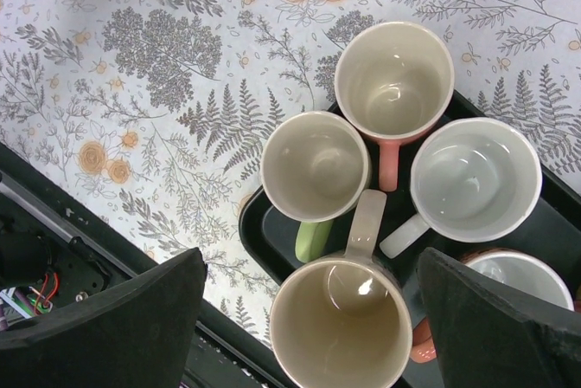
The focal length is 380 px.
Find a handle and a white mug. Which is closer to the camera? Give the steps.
Handle: at (414, 228), depth ≈ 28.1 cm
White mug: at (475, 169), depth ≈ 33.7 cm
Comparison: 28.1 < 33.7
Closer: handle
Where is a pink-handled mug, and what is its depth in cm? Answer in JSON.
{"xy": [393, 76], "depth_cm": 33.6}
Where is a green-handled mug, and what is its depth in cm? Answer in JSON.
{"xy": [315, 162], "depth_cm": 36.8}
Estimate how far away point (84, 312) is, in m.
0.084
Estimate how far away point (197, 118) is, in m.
0.407
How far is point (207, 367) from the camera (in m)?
0.412
